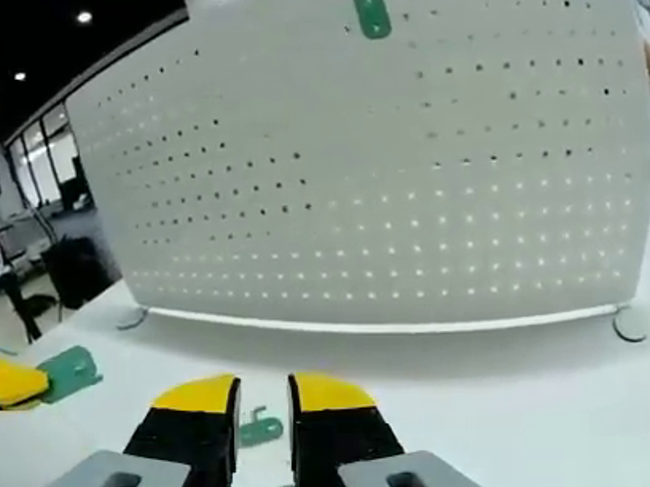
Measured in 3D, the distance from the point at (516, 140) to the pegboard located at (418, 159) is 93 mm.
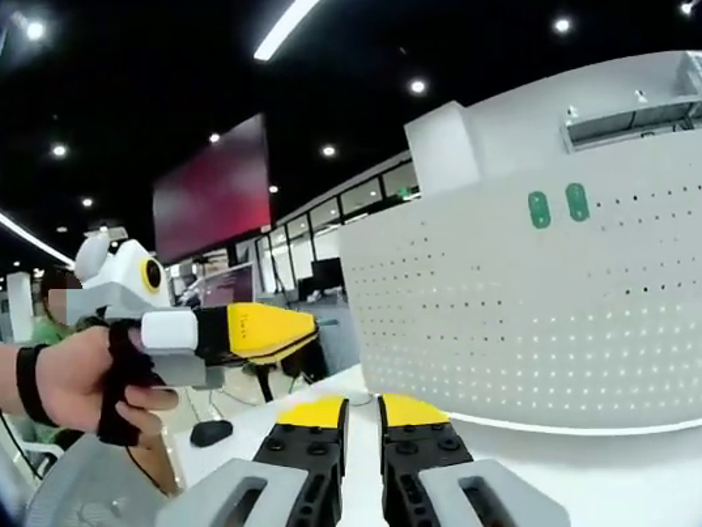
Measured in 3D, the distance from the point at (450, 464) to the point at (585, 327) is 312 mm.
